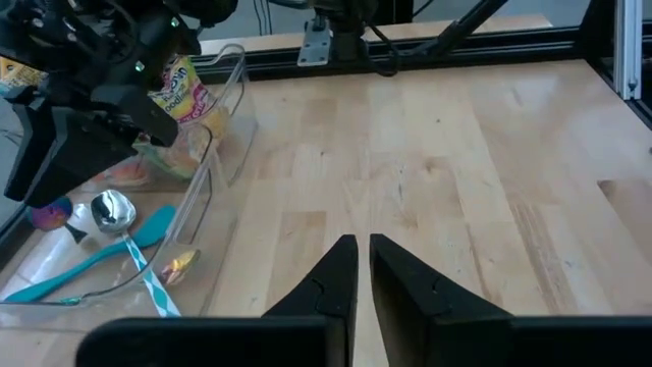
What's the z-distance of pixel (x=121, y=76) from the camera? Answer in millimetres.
243 millimetres
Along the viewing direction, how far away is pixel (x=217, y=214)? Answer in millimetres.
370 millimetres
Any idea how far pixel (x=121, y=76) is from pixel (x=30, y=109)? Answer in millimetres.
78 millimetres
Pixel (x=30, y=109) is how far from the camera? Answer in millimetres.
249 millimetres
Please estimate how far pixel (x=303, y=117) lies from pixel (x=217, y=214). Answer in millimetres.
188 millimetres
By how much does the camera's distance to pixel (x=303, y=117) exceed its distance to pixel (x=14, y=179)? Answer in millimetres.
229 millimetres
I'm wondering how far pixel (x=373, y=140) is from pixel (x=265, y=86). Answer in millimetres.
228 millimetres
